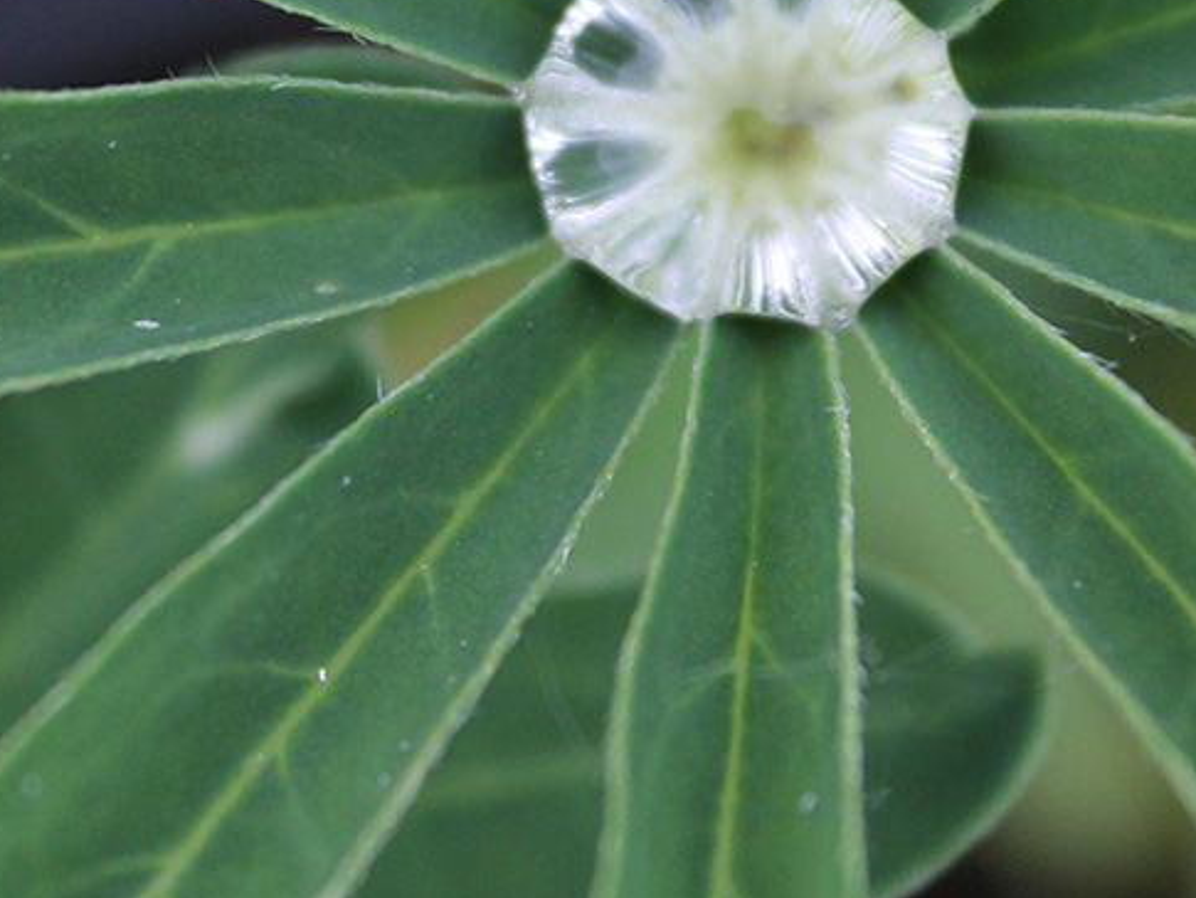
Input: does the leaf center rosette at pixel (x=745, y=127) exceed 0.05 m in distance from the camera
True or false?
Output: true
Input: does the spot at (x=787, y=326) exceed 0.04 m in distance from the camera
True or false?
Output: true
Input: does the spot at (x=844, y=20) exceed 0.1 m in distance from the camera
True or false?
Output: false
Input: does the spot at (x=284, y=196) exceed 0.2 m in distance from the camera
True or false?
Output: false
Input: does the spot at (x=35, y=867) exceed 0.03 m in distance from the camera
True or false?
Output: true
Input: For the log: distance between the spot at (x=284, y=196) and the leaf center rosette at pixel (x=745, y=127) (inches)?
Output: 0.5 in
